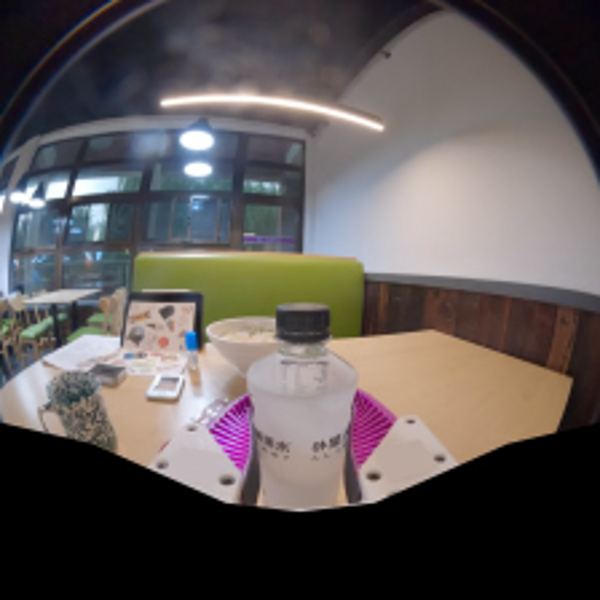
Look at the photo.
checking depth order, the spot at 357,151 or the spot at 253,231 nearer the camera? Of the spot at 357,151 and the spot at 253,231, nearest the camera position is the spot at 357,151.
Find the depth of the spot at 250,210. (Unit: millimetres) The camera is separated from the spot at 250,210 by 2887 millimeters.
How far into the scene is the spot at 253,312, counting from the camera in millimetres? The camera's distance to the spot at 253,312 comes out to 1155 millimeters.
the spot at 333,411 further from lens than the spot at 384,295 Nope.
Please tell me the depth of the spot at 325,470 as seen from the camera. (Unit: millimetres) Relative to the camera, the spot at 325,470 sits at a depth of 101 millimeters.
